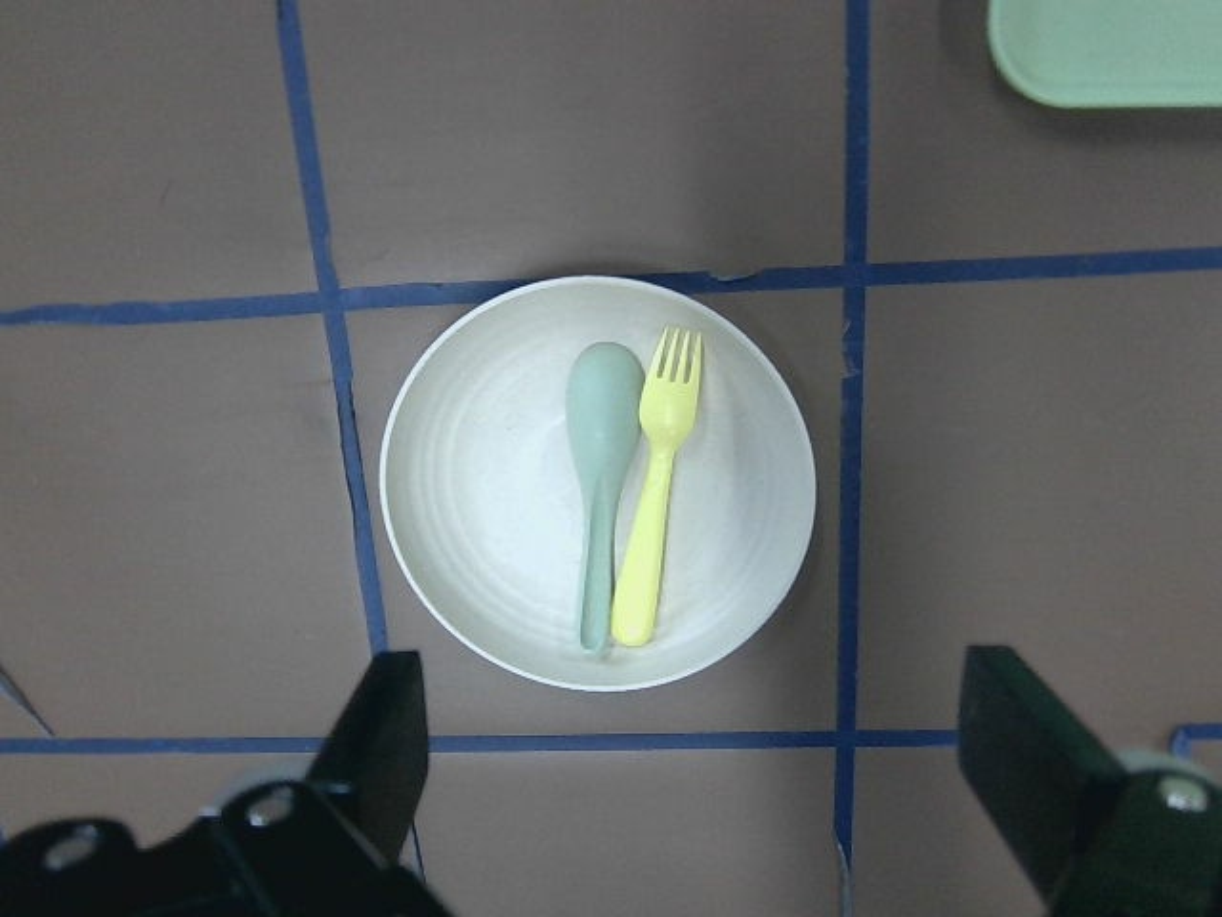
[INFO] true width of the plate at (482,495): 19.8 cm.
[INFO] the plate at (482,495) distance to camera: 43.7 cm.
